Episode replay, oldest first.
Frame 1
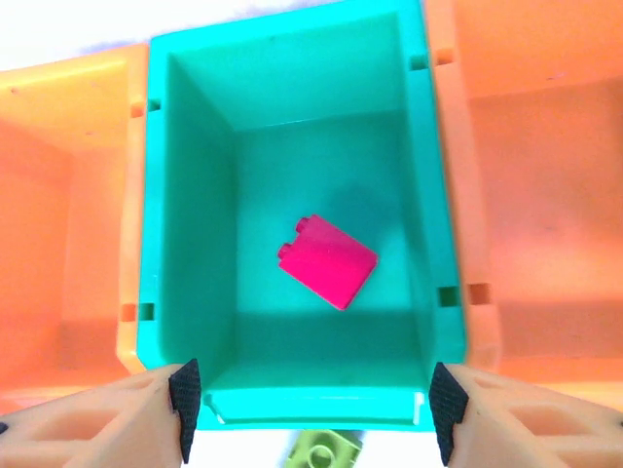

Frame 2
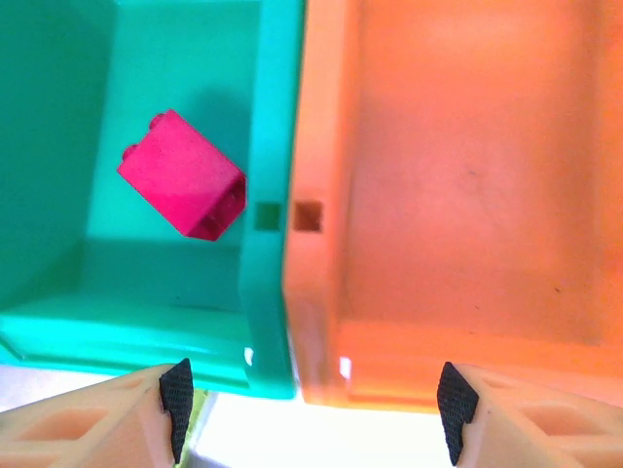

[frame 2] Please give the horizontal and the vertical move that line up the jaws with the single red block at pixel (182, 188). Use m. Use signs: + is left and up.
[0.047, 0.028]
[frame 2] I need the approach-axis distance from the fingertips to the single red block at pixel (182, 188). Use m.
0.064
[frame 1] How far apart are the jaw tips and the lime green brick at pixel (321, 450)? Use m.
0.122
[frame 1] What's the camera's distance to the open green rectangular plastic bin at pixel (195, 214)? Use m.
0.184
